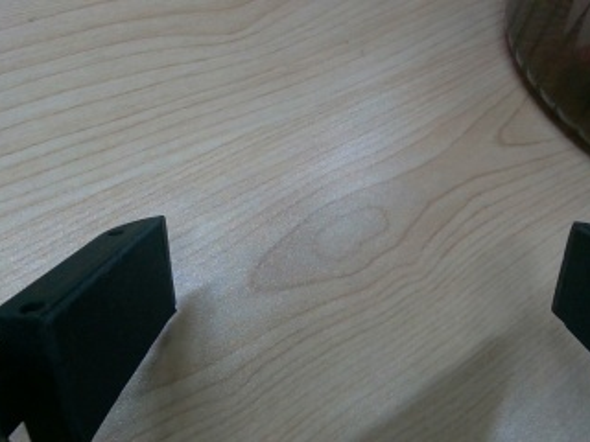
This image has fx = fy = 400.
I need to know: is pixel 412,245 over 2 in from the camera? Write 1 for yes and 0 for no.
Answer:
1
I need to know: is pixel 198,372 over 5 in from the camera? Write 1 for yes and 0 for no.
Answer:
0
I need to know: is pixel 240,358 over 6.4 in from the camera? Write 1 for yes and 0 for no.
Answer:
0
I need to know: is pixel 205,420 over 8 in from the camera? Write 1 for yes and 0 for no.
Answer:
0
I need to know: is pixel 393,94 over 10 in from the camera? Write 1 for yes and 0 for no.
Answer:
0
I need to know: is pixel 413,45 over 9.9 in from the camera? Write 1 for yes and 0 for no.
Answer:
0
